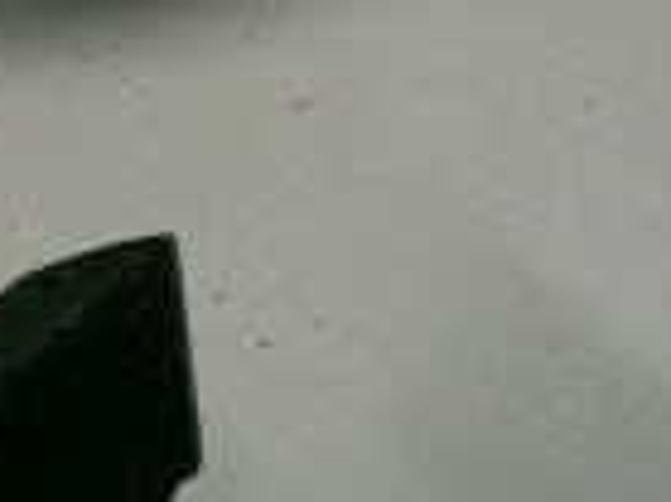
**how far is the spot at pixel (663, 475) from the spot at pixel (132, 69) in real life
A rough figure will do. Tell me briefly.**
~4 in

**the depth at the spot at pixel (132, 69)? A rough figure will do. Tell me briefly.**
7 in, roughly.

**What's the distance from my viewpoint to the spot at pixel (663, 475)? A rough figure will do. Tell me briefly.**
It's 4 in away.

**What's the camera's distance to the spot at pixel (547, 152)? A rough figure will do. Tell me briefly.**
Around 6 in.

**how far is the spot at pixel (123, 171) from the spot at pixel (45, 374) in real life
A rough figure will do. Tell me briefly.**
It comes to 4 in.

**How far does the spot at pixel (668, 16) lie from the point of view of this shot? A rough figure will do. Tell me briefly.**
It's about 6 in away.

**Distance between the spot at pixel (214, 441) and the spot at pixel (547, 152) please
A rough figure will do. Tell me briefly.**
Somewhere around 2 in.

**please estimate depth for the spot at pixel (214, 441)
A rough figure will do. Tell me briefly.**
Looks like 5 in.

